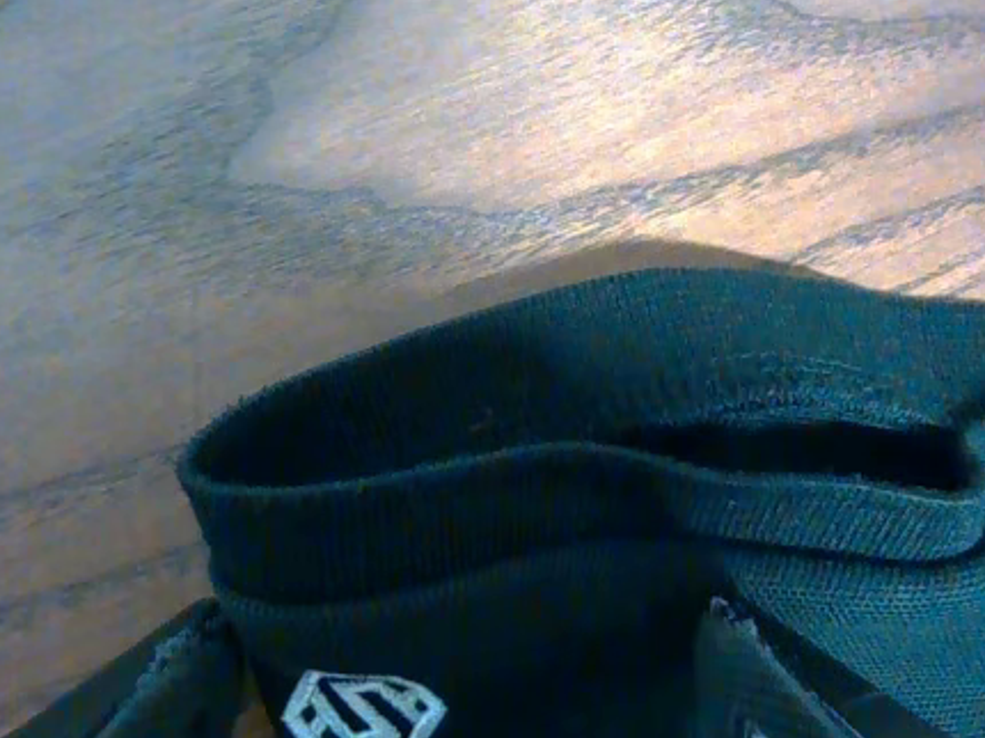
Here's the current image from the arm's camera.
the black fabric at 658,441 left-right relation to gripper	Right
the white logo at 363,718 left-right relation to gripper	Left
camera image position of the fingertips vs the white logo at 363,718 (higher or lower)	Higher
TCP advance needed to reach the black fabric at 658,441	1.9cm
